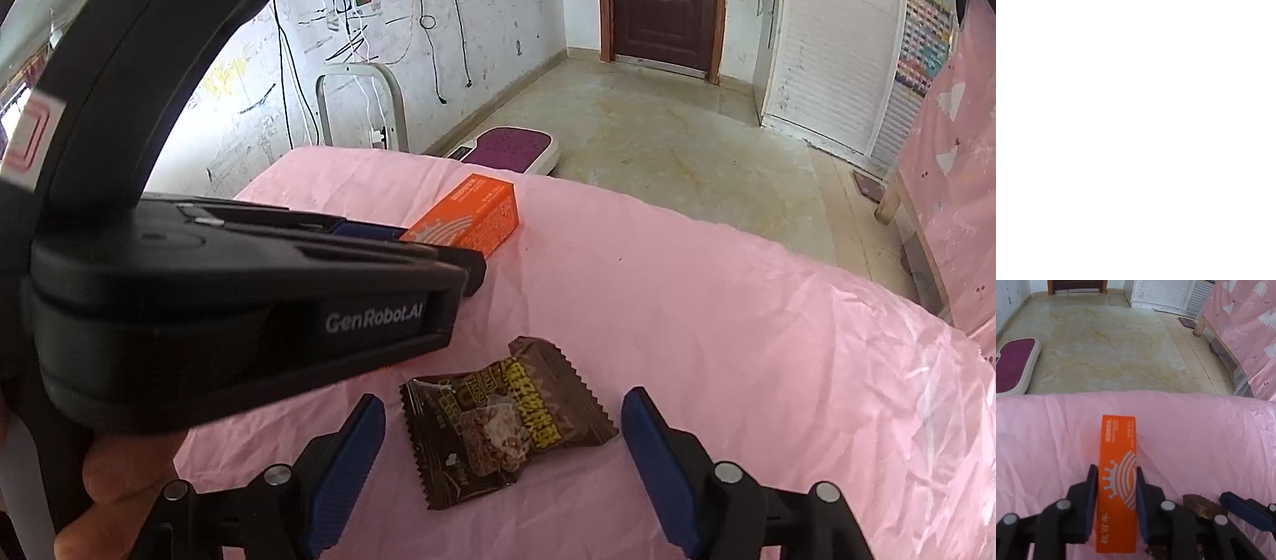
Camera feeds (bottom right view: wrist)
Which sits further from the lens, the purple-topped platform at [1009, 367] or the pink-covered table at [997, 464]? The purple-topped platform
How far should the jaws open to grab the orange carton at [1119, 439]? 1 inch
